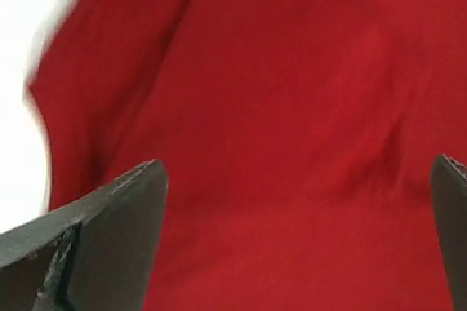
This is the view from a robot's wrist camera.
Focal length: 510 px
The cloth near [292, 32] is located 19 cm from the end effector's fingertips.
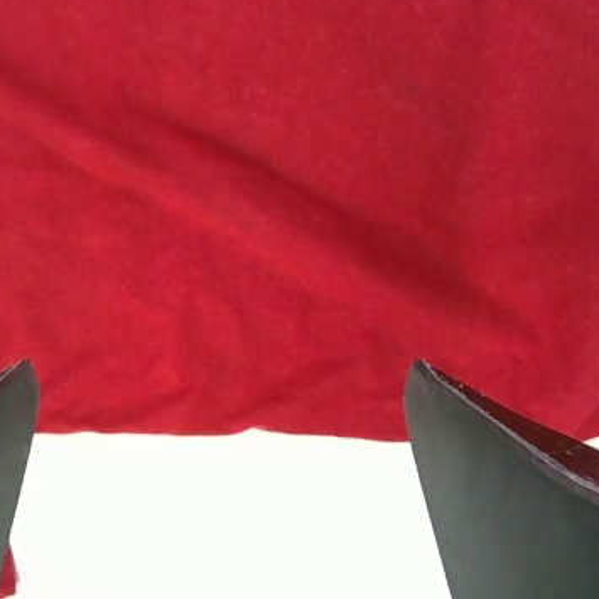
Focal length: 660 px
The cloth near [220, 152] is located 16 cm from the end effector's fingertips.
